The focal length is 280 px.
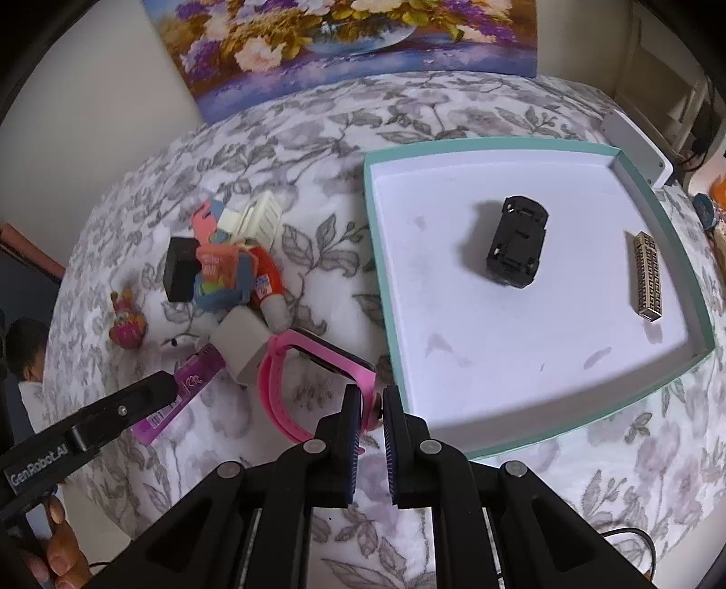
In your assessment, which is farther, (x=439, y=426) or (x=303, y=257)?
(x=303, y=257)

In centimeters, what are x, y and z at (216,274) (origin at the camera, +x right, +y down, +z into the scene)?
(-11.4, -3.4, 18.8)

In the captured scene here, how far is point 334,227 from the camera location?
0.22 meters

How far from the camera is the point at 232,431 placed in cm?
18.4

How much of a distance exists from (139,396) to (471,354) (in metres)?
0.19

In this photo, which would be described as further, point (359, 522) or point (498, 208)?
point (498, 208)

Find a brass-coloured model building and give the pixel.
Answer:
(648, 276)

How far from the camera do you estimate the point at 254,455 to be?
6.89 inches

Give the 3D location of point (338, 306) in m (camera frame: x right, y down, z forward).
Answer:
(-0.021, -0.009, 0.198)

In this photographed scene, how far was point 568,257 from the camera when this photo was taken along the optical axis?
173 millimetres

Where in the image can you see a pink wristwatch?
[308,362]

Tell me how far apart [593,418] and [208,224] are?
35.1cm

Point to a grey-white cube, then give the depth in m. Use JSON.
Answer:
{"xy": [240, 344], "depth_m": 0.176}

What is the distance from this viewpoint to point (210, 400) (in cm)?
19.5

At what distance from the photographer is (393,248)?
7.96 inches

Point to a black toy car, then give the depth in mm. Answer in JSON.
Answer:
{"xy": [517, 242], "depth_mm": 156}

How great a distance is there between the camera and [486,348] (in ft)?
0.55

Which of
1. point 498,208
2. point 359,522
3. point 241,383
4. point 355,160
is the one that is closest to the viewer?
point 359,522

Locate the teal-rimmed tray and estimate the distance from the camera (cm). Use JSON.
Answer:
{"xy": [499, 144], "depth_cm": 19.3}

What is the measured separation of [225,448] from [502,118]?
0.43 metres

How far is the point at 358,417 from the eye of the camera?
0.10 meters

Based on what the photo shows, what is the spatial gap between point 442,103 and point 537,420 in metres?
0.35
